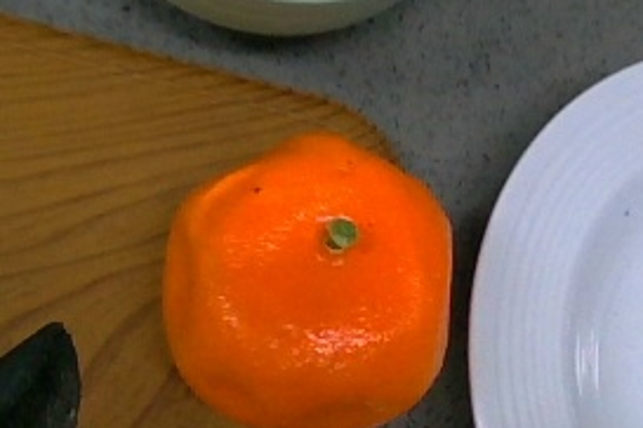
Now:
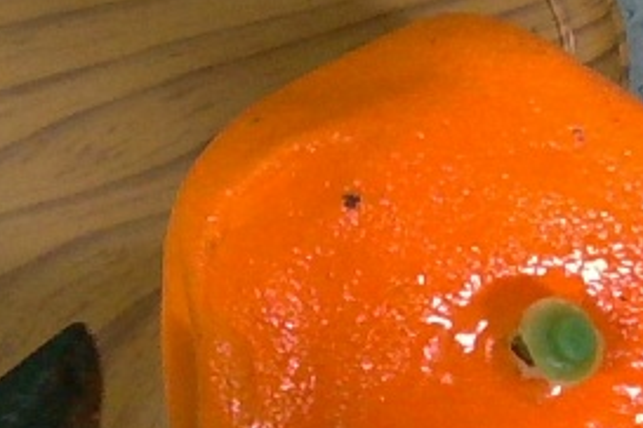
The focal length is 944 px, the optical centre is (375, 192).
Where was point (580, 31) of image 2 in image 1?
hidden
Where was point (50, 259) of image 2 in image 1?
[93, 286]
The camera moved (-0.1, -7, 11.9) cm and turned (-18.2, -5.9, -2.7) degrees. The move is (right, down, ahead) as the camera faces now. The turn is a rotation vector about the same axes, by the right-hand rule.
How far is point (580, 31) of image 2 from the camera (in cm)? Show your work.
Match in image 1: hidden, so can't triangulate
Depth by eye ≈ 15.4 cm
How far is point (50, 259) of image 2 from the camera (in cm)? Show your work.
Match in image 1: (93, 286)
Lens distortion: small
Without the rotation = (93, 286) rotated by (18.2, 5.9, 2.7) degrees = (195, -27)
Shift in y = -27 - 259 = -286 px
Pixels from centre = -27 - 192 = -219 px
Depth = (focal length × move down - pixels from centre × move ahead) / shift = (944 × (-7) - (-219) × 11.9) / (-286) = (-6608 - (-2606.1)) / (-286) = -4001.9 / (-286) = 14.0 cm
